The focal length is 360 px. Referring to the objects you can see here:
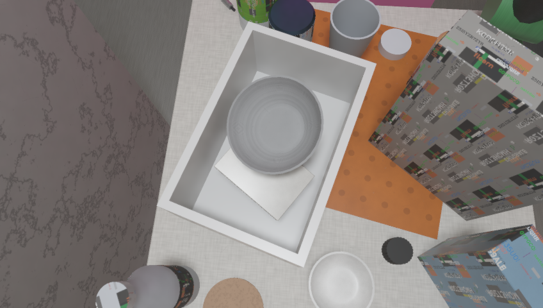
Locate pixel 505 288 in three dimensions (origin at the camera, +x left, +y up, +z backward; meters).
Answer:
(-0.239, -0.137, -0.363)

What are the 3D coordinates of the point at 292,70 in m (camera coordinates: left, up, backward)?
(-0.036, 0.139, -0.593)

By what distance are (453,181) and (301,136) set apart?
0.221 m

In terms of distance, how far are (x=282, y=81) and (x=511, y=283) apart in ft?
1.158

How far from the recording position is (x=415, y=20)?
26.55 inches

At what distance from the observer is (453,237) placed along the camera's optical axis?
0.534 meters

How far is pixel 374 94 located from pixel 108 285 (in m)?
0.503

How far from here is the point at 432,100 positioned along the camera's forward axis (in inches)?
15.91

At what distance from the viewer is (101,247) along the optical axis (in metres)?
0.944

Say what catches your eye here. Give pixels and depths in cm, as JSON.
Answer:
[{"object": "bowl", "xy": [341, 282], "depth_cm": 53.2}, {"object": "cap", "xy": [397, 251], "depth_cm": 52.2}, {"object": "box", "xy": [472, 122], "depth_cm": 38.4}, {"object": "cup", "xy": [353, 25], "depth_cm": 60.9}]

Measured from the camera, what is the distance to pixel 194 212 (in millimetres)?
451

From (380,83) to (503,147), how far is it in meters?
0.288

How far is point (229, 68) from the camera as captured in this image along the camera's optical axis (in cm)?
51.2

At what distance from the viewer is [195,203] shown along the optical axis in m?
0.572

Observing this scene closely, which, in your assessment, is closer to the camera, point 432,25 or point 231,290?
point 231,290

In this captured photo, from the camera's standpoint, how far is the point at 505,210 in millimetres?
460

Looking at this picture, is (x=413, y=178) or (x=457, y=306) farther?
(x=413, y=178)
